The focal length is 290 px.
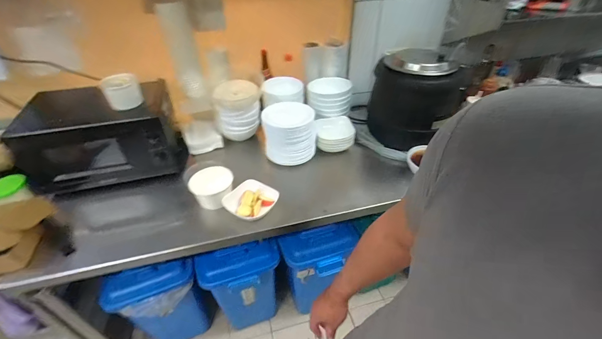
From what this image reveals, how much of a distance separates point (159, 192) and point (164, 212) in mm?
77

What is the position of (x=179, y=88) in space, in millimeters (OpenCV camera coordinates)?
(-590, -394, 1404)

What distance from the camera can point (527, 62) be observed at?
1.97m

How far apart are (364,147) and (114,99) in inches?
39.86

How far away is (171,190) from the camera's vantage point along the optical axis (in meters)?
1.14

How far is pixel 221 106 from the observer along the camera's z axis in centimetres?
115.0

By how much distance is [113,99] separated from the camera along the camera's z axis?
1.01 metres

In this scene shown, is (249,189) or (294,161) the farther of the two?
(294,161)

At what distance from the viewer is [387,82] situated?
108.5 cm

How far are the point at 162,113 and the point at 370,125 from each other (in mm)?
841

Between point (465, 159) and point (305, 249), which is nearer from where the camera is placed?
point (465, 159)

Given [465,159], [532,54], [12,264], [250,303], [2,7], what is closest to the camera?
[465,159]

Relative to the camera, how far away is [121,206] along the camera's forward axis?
3.520 ft

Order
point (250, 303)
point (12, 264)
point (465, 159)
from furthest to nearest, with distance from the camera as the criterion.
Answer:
point (250, 303) > point (12, 264) > point (465, 159)

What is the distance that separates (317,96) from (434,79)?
1.584 feet

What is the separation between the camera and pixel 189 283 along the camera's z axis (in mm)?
1188

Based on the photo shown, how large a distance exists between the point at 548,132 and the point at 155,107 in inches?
42.98

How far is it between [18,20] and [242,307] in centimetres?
151.4

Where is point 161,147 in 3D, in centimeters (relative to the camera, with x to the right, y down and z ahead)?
(-51.8, -8.2, 106.8)

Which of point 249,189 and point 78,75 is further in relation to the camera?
point 78,75

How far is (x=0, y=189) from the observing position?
1021 millimetres

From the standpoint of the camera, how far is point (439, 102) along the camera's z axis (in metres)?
1.16

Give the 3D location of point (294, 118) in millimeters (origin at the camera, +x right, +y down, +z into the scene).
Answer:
(-24, -200, 1125)
